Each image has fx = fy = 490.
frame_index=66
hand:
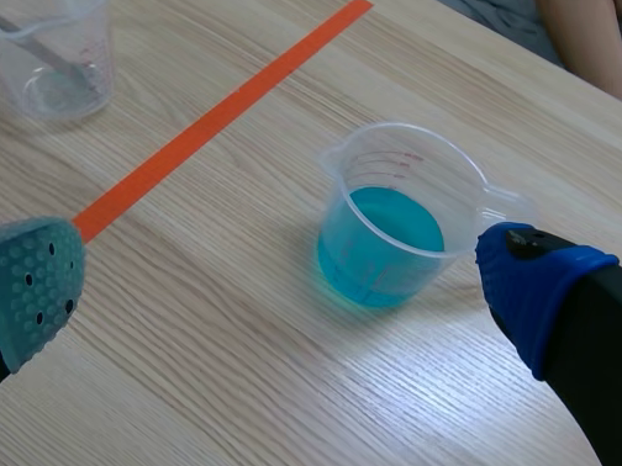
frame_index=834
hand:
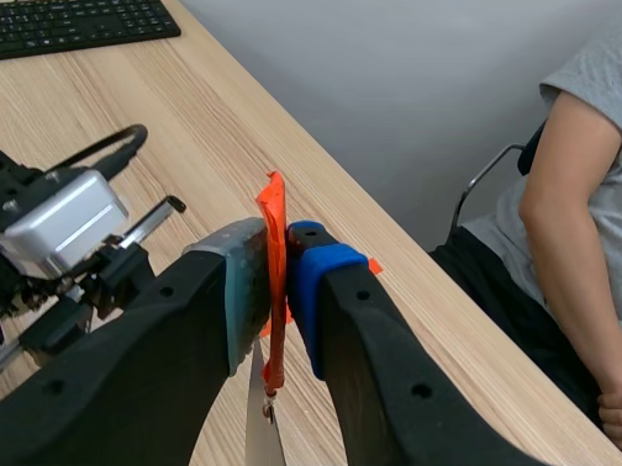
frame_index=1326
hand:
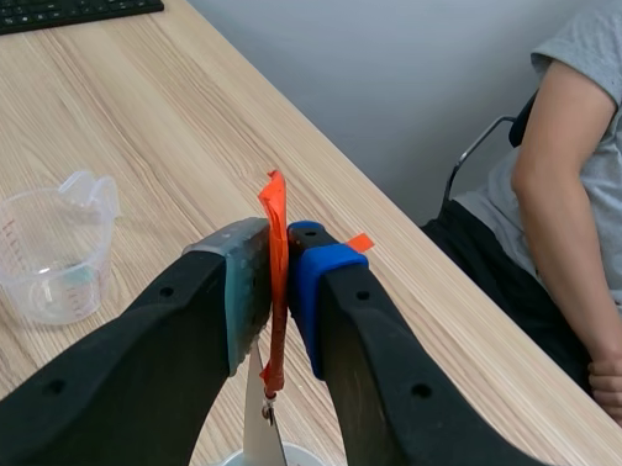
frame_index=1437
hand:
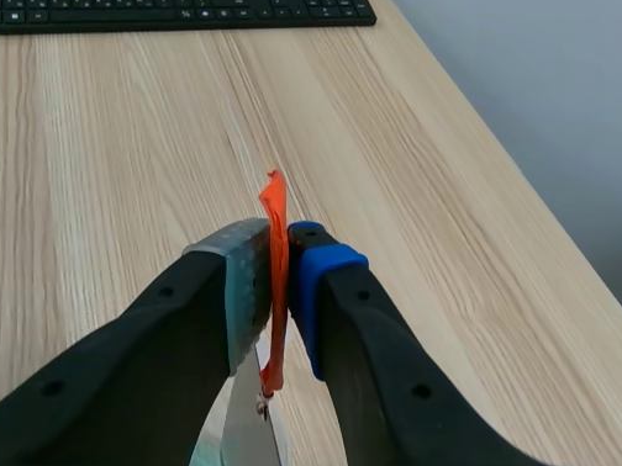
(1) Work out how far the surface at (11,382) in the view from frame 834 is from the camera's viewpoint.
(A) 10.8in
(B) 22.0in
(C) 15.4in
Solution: C
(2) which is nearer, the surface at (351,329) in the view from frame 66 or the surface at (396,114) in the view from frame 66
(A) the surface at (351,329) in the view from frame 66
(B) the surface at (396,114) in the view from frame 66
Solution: A
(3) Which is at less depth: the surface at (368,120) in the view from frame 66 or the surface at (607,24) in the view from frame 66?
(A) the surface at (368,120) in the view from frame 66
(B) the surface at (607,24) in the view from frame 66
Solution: A
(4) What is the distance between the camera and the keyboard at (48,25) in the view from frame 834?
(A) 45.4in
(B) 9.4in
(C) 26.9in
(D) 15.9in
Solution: C
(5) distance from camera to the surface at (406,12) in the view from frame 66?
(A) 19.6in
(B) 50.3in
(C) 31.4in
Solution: A
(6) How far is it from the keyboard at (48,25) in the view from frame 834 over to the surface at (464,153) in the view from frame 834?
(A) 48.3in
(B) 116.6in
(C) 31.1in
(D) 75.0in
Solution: C
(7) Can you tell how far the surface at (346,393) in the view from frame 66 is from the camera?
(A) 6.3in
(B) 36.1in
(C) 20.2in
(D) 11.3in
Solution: D
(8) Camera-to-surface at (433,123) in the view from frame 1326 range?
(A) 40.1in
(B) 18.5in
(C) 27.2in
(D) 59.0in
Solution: A
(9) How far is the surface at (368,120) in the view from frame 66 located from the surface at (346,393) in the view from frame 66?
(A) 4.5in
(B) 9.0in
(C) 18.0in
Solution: B
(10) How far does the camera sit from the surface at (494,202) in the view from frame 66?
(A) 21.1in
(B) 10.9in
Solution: B
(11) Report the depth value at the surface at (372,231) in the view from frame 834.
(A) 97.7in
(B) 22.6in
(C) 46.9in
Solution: B
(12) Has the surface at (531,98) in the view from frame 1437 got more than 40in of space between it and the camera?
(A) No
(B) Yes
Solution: A
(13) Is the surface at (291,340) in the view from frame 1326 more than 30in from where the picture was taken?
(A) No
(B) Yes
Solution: A
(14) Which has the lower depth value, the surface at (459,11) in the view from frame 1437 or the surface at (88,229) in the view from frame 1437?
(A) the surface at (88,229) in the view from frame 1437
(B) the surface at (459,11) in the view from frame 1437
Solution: A
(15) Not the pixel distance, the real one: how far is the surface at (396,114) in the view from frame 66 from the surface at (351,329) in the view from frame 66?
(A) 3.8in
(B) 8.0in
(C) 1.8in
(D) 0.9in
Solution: B
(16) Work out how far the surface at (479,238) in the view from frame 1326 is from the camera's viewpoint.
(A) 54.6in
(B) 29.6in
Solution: B
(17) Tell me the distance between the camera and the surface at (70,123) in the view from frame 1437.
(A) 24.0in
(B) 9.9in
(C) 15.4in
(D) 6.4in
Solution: C
